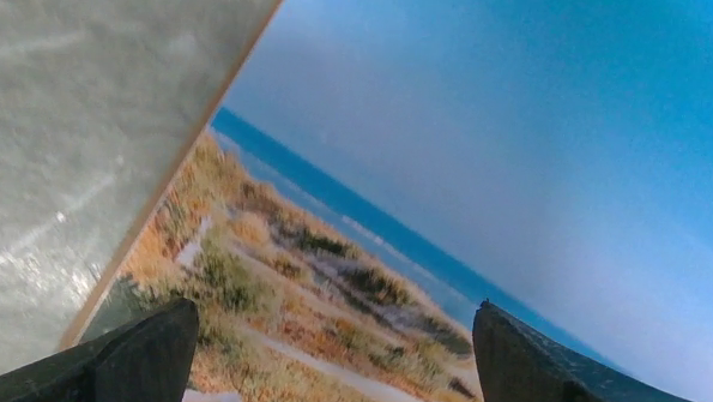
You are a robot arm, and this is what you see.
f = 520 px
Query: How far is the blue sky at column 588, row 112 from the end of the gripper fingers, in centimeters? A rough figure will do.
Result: approximately 11 cm
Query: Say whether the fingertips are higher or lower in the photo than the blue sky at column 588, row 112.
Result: lower
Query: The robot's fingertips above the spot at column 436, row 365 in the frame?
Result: yes
